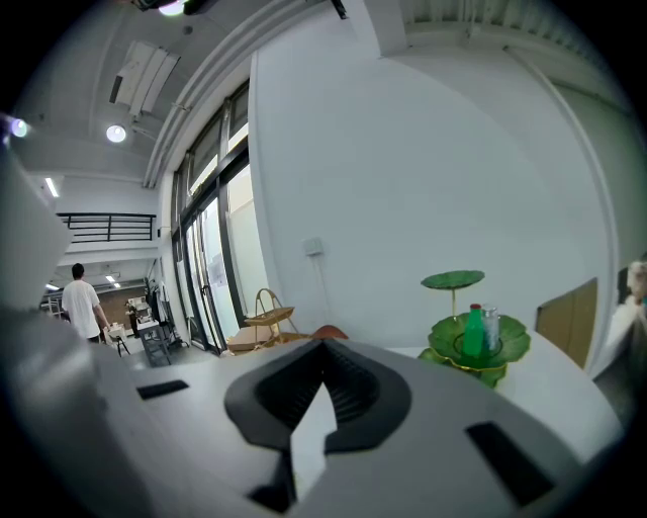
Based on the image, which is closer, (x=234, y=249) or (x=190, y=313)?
(x=234, y=249)

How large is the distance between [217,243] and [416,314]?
2183 millimetres

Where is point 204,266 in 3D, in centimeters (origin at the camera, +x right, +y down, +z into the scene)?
(-179.3, 7.7, 194.0)

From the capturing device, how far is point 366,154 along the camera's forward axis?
642 mm

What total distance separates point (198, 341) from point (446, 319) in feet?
13.219

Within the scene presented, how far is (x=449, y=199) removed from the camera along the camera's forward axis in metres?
0.514

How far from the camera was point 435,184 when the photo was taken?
533 mm

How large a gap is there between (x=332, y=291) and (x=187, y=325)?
153.68 inches

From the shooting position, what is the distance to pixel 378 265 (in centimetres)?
66.8

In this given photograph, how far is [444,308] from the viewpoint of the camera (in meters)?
0.549

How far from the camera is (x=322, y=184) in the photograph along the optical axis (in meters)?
0.753

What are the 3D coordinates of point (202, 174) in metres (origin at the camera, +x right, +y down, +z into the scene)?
(-2.144, -1.526, 2.044)

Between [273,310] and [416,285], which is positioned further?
[273,310]

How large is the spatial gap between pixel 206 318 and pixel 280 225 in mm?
2315

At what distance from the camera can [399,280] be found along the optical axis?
63.2cm

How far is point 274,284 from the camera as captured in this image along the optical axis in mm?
919

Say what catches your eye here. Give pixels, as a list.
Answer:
- green tiered dish (513,338)
